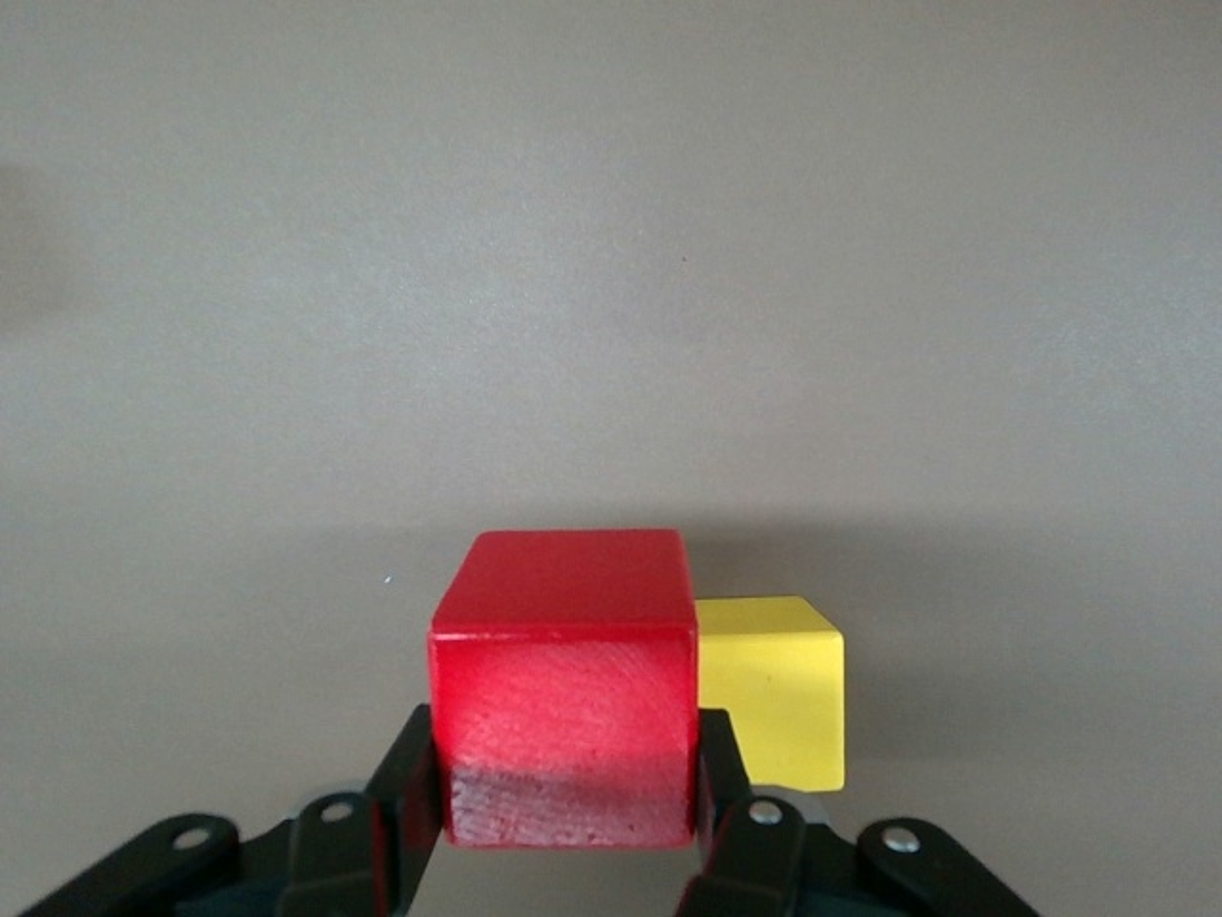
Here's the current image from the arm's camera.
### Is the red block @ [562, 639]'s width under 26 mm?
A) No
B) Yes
A) No

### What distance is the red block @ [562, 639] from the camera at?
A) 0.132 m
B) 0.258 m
A) 0.132 m

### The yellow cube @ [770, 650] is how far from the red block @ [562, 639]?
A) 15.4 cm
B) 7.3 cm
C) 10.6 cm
C) 10.6 cm

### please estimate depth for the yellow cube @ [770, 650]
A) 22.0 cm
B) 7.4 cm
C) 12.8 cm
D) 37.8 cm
A) 22.0 cm

